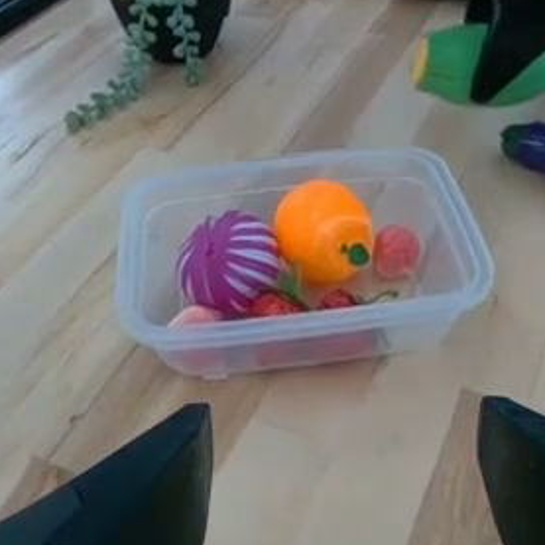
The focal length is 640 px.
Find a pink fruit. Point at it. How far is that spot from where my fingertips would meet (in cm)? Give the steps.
Where the fingertips would meet: pixel (342, 429), depth: about 11.0 cm
Pink fruit: pixel (398, 244), depth: about 35.4 cm
Ahead = object depth - fingertip depth = 35.4 - 11.0 = 24.4 cm
Right of the fingertips: about 5.4 cm
Down from the fingertips: about -6.0 cm
Straight-line distance = sqrt(ahead^2 + right^2 + down^2) = sqrt(24.4^2 + 5.4^2 + (-6.0)^2) = 25.7 cm
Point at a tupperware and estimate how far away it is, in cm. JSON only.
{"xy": [402, 181], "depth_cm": 35.7}
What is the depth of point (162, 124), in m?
0.479
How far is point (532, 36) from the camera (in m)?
0.350
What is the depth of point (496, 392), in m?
0.309
